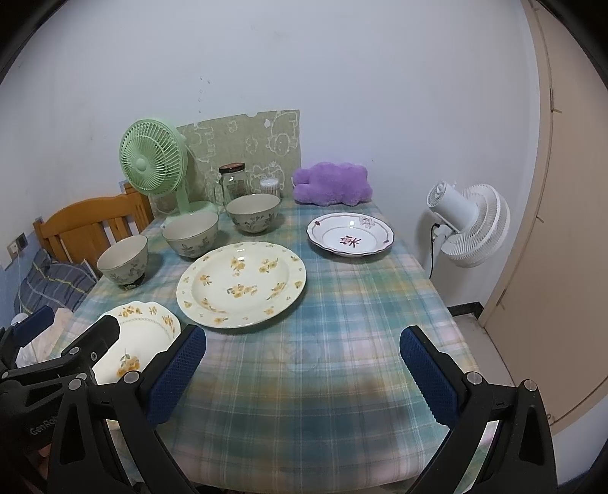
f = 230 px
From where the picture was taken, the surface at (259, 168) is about 26.9 inches away.
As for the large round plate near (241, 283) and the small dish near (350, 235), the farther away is the small dish.
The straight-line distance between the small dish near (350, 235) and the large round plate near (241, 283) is 10.1 inches.
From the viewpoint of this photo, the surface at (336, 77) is 20.6 inches away.
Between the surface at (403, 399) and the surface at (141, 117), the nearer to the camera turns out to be the surface at (403, 399).
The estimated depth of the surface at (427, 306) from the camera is 12.7 inches.
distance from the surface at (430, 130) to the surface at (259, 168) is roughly 22.9 inches
